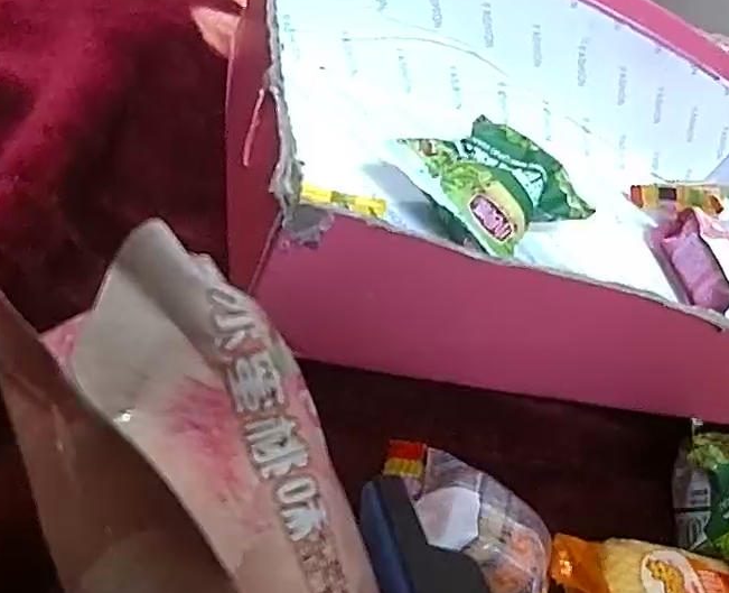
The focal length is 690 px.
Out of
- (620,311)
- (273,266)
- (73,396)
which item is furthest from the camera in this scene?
(620,311)

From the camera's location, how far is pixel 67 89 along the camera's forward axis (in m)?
0.176

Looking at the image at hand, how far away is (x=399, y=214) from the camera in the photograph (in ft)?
0.725

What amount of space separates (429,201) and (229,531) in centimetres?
17.8

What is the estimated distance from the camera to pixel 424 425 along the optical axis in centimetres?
18.2

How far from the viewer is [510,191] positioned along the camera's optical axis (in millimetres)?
211

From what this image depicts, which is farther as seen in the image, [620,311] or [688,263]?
[688,263]

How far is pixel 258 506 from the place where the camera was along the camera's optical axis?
6.3cm

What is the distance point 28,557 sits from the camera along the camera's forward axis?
0.354 feet

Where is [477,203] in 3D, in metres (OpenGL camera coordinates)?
(0.036, 0.029, -0.211)

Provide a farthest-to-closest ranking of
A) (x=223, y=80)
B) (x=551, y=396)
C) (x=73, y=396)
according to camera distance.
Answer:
(x=223, y=80), (x=551, y=396), (x=73, y=396)

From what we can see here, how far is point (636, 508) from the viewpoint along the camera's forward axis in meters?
0.200

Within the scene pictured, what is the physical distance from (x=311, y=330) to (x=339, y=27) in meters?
0.165

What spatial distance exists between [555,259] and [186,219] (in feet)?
0.452

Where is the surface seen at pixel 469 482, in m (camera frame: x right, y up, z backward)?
(0.025, -0.043, -0.156)

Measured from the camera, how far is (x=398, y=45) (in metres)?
0.283

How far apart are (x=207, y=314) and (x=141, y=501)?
0.020 m

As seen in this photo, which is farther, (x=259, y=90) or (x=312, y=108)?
(x=312, y=108)

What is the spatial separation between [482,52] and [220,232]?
165mm

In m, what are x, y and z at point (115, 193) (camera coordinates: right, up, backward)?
(-0.067, 0.029, -0.177)

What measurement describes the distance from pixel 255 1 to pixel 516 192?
0.348ft

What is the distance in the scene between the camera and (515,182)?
213 mm

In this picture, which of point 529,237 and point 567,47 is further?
point 567,47
